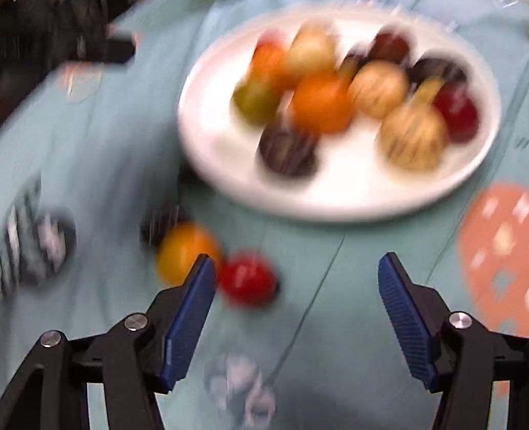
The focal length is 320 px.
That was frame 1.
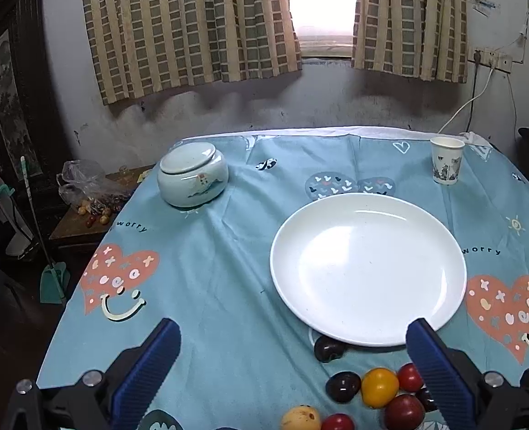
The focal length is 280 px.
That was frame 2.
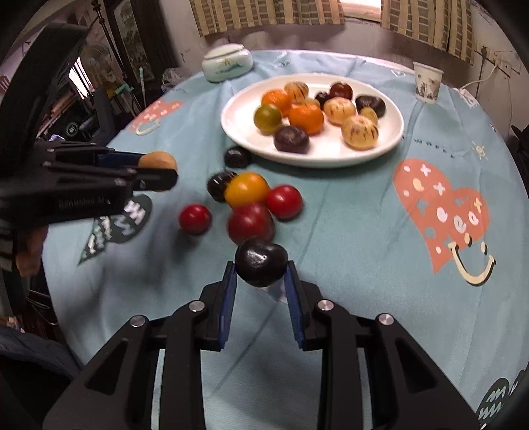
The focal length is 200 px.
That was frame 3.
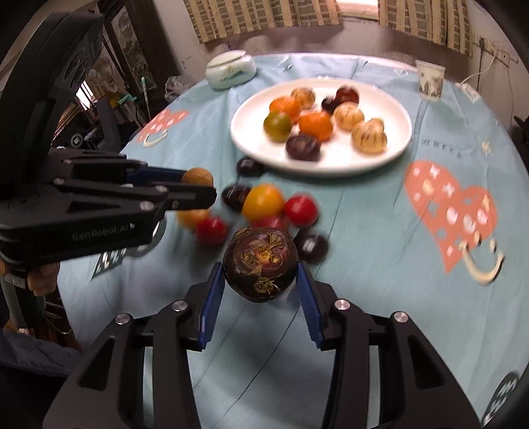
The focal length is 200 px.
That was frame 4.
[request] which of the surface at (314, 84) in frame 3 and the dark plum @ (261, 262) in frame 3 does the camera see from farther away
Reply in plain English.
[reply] Between the surface at (314, 84) in frame 3 and the dark plum @ (261, 262) in frame 3, the more distant from the lens is the surface at (314, 84) in frame 3.
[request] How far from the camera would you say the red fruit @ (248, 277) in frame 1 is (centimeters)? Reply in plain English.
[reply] The z-distance from the camera to the red fruit @ (248, 277) in frame 1 is 17.0cm.
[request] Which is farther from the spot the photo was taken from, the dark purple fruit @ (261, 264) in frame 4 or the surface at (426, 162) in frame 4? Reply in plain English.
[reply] When the dark purple fruit @ (261, 264) in frame 4 and the surface at (426, 162) in frame 4 are compared by camera distance, the farther is the surface at (426, 162) in frame 4.
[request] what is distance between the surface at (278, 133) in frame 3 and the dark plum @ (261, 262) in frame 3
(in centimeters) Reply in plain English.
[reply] The Euclidean distance from the surface at (278, 133) in frame 3 to the dark plum @ (261, 262) in frame 3 measures 16.2cm.
